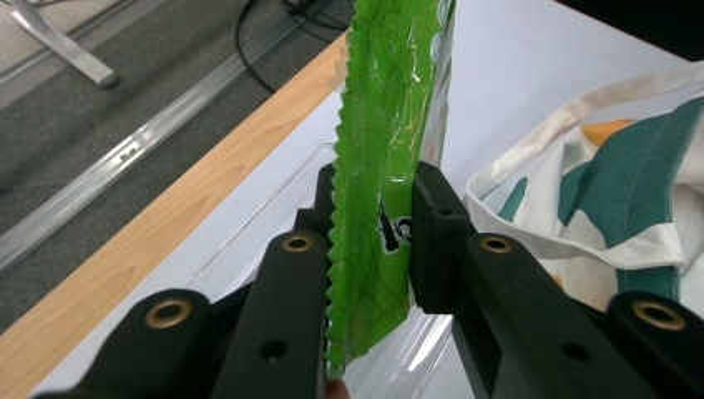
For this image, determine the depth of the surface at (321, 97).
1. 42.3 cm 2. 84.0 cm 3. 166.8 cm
1. 42.3 cm
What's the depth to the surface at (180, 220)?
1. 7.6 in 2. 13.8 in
2. 13.8 in
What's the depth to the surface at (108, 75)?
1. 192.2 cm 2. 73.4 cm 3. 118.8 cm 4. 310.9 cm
3. 118.8 cm
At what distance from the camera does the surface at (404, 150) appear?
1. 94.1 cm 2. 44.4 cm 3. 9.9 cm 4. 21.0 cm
3. 9.9 cm
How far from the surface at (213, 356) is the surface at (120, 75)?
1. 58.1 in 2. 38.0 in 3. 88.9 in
1. 58.1 in
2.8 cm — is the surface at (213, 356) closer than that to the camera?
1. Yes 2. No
2. No
